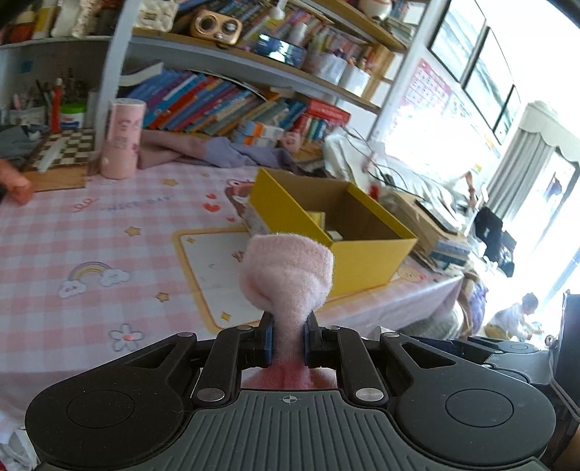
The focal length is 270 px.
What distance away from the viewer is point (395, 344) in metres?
0.083

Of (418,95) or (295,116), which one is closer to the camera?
(295,116)

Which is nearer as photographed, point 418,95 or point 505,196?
point 418,95

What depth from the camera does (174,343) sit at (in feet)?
0.277

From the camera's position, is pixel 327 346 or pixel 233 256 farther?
pixel 233 256

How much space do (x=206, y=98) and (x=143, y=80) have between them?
0.199 meters

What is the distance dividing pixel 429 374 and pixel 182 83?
32.07 inches

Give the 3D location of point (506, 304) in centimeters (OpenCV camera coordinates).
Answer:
(219.7, 55.7, 209.2)

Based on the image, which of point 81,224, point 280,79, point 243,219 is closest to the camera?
point 81,224

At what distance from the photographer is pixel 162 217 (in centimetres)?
42.5

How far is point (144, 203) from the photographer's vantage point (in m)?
0.435

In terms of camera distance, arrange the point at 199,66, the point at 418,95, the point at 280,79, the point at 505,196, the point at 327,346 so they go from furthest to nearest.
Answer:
the point at 505,196 > the point at 418,95 > the point at 280,79 > the point at 199,66 > the point at 327,346

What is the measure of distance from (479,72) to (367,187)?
1823 mm

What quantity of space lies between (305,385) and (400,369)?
0.043 m

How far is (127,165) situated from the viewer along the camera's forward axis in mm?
460

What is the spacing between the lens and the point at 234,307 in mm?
336

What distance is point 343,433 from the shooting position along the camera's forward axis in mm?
47

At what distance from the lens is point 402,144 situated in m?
1.547

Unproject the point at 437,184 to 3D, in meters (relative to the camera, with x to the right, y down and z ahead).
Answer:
(1.102, -0.492, 1.794)

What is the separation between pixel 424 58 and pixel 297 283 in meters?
1.701

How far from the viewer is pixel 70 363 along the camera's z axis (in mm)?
184

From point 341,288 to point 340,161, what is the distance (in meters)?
0.477

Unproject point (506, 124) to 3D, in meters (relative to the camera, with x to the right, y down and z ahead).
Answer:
(2.460, -1.435, 2.115)
